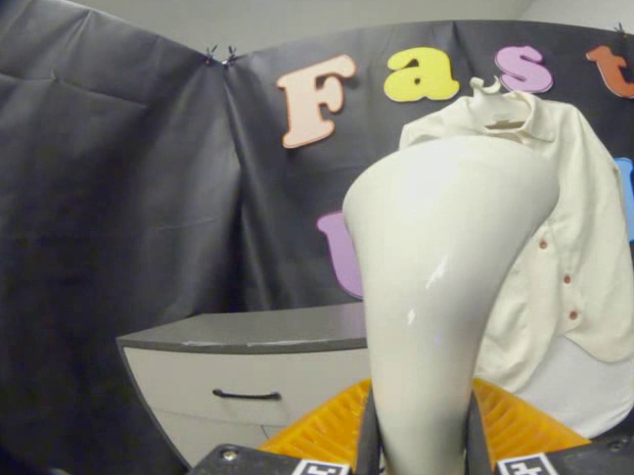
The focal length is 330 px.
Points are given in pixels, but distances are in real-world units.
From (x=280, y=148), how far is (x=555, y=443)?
101.5 cm

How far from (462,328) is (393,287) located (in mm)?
28

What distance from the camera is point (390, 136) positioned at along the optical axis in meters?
0.898

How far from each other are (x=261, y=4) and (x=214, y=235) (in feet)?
6.085

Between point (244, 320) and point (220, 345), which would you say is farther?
point (244, 320)

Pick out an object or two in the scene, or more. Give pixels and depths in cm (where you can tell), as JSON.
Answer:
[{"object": "hanger", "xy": [502, 105]}, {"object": "cream shirt", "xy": [582, 243], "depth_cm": 42.5}, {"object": "white garment steamer", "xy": [437, 265]}, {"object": "cabinet", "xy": [242, 381], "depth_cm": 42.7}]

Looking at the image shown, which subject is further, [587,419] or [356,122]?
[356,122]

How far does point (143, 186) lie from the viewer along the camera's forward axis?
797mm

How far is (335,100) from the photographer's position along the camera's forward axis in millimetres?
950

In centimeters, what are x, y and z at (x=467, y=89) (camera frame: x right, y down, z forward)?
(42.4, -52.7, 85.0)

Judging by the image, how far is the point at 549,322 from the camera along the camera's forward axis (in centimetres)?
40.6

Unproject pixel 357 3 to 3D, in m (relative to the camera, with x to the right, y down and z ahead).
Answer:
(0.098, -1.724, 1.661)

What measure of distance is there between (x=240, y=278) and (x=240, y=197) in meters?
0.265

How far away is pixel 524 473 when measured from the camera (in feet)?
0.158

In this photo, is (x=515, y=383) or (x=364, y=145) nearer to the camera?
(x=515, y=383)

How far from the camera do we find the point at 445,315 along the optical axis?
9.9 centimetres

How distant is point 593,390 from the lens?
13.84 inches

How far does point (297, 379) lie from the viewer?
1.328ft
